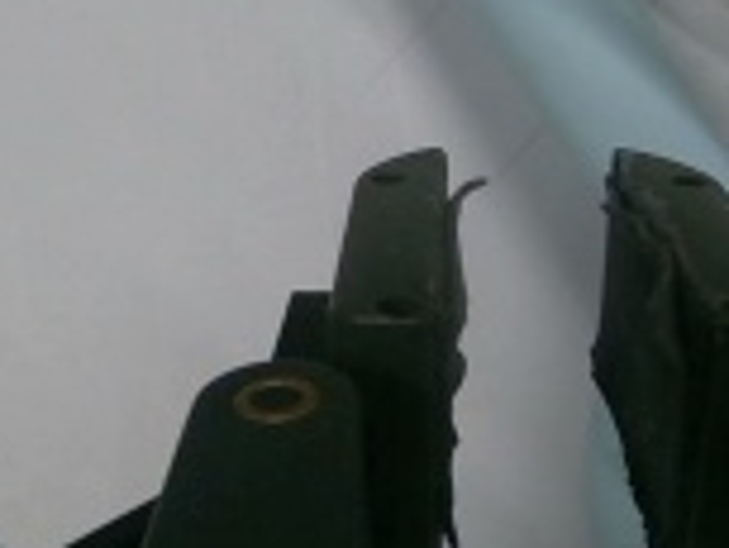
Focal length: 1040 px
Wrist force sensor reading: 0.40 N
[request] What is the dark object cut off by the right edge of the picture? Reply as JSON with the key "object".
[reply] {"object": "gripper finger"}
[request] Depth of the point located at <583, 50> from the viewer (millimeters)?
[reply] 156 mm
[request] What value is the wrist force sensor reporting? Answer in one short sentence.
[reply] The wrist force sensor reads 0.40 N.
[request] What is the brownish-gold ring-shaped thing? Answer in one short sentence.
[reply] It is a metal ring around a hole at a joint of the gripper.
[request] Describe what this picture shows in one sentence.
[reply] Two dark, worn gripper fingers are held open over a pale, mostly empty surface with a blurry light blue band in the background.
[request] What's the z-distance of the spot at <154, 426> from the camera (millimeters)?
[reply] 184 mm
